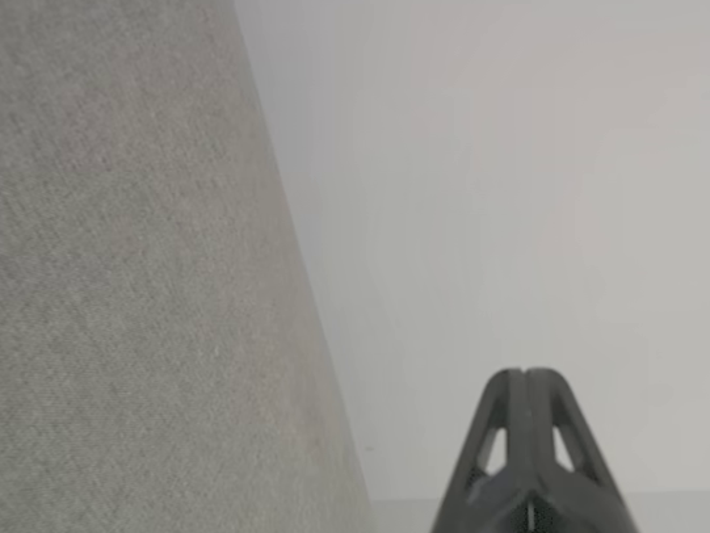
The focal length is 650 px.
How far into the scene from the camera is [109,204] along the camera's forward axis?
0.849 feet

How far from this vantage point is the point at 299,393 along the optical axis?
389mm

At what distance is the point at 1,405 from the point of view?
0.21m

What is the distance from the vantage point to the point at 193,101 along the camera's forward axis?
12.57 inches

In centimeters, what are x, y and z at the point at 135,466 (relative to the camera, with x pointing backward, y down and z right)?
(-25.6, 7.2, -7.7)

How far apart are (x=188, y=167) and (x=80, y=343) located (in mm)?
99

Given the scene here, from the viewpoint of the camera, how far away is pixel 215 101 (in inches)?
13.28

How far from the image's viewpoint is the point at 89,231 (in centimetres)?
24.7

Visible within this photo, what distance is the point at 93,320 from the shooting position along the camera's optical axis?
0.24 meters

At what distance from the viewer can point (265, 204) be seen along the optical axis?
14.67 inches

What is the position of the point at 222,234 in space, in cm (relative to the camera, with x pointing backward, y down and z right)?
(-32.7, -1.5, -5.9)

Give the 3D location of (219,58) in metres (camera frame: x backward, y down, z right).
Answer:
(-0.349, -0.103, -0.064)

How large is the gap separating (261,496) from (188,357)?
8.8cm

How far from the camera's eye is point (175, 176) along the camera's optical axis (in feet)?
0.97
